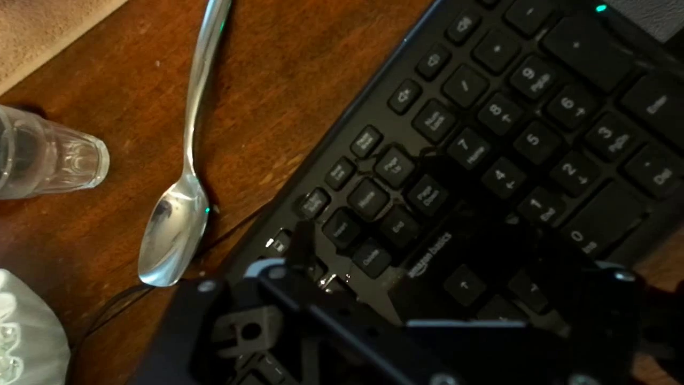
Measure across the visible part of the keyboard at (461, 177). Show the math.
Actual span ≈ 11.5 cm
Opposite edges: (359, 94), (577, 271)
Apparent span = √((577 − 359)² + (271 − 94)²) = 281 px
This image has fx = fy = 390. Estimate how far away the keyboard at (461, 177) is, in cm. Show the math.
Distance = focal length × actual span / apparent span = 390 × 11.5 / 281 = 16.0 cm
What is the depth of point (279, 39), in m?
0.218
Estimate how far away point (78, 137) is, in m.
0.239
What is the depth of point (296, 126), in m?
0.215
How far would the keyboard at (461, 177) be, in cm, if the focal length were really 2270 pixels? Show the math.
Distance = focal length × actual span / apparent span = 2270 × 11.5 / 281 = 92.9 cm
